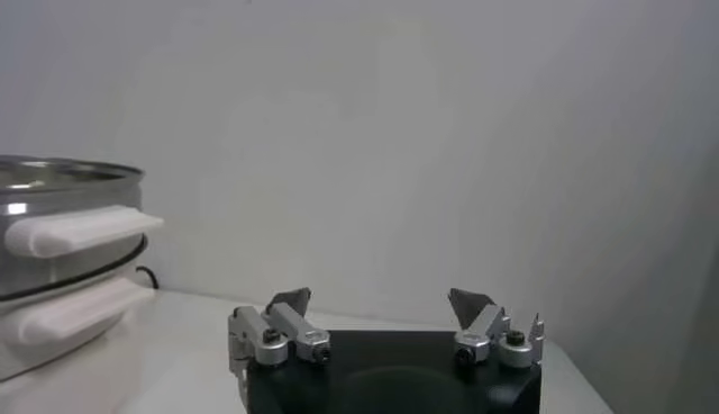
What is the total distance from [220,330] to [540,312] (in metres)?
0.47

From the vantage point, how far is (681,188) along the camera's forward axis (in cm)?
50.0

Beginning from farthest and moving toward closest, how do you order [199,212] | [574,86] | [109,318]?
[199,212] > [574,86] > [109,318]

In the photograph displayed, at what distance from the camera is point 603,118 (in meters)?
0.49

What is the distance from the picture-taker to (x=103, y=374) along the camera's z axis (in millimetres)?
316

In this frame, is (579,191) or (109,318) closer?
(109,318)

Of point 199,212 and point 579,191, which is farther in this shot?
point 199,212

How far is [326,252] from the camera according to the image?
1.869 feet

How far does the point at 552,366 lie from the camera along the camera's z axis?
1.631 feet

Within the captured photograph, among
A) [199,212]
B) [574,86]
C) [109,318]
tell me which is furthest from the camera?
[199,212]

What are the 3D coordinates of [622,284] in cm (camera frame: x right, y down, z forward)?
(37.7, 10.9, 52.9)

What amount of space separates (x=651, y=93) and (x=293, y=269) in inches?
22.01

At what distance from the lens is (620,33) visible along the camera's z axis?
0.48m

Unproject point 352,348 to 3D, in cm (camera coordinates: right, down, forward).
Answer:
(-0.5, 5.9, 15.6)

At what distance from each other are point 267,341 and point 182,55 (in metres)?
0.57

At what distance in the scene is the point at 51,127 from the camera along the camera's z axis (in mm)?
609

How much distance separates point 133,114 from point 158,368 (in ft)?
1.32

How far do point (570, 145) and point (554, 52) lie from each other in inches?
4.98

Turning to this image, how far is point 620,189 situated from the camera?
0.51m

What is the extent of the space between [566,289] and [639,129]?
0.792 feet

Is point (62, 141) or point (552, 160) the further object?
point (62, 141)

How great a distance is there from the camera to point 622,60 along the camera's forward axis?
481 millimetres

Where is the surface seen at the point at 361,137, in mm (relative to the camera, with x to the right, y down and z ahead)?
(-4, -103, 538)
